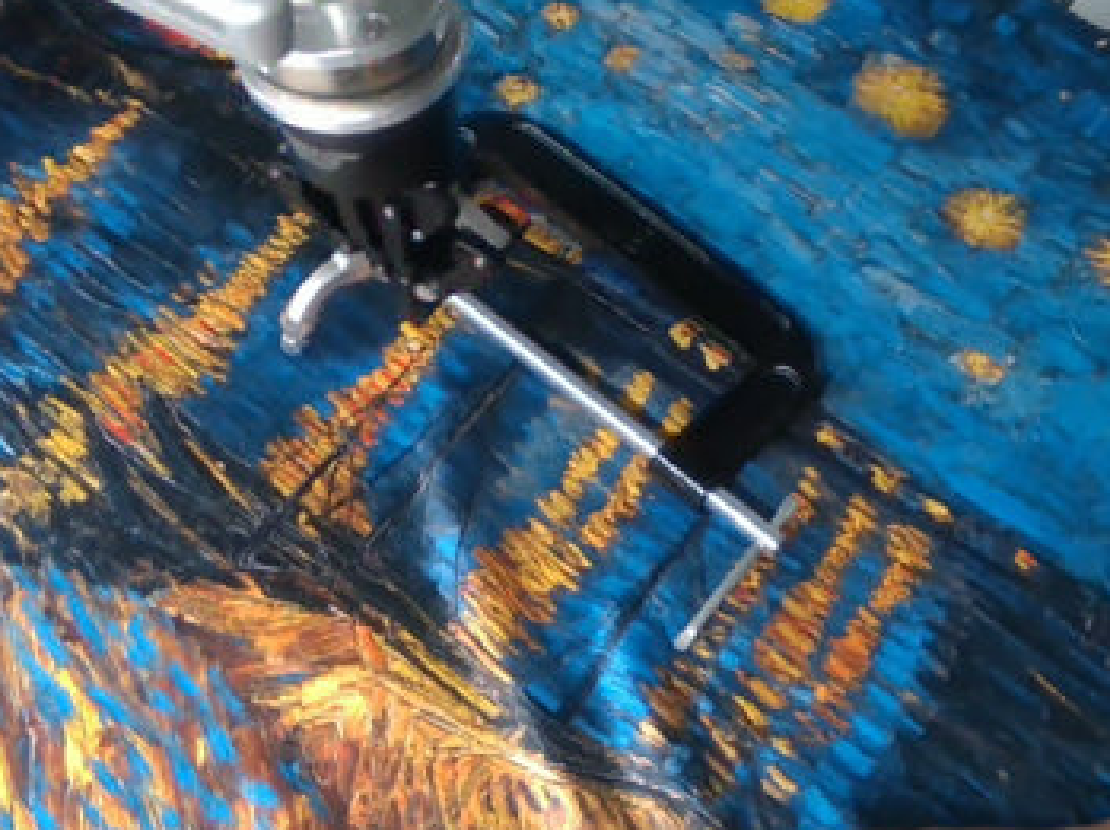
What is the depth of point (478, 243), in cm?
63.3
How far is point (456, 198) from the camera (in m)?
0.631
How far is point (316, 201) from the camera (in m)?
0.675
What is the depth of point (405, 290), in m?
0.695
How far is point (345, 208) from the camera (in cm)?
64.6
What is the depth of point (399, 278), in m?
0.686
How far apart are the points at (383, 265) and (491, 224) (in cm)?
7.6
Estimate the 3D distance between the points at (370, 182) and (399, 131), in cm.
2.7
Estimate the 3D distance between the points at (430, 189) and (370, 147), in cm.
4.2
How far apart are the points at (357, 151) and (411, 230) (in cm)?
7.3
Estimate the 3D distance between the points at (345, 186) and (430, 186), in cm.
3.7
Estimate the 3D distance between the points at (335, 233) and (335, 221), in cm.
0.7
